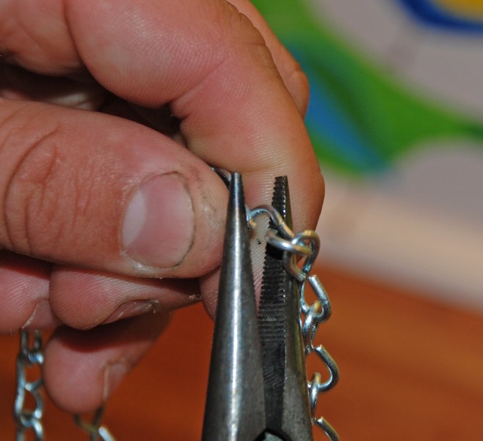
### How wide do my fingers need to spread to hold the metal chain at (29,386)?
0.2 in

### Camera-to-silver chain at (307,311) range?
7.4 in

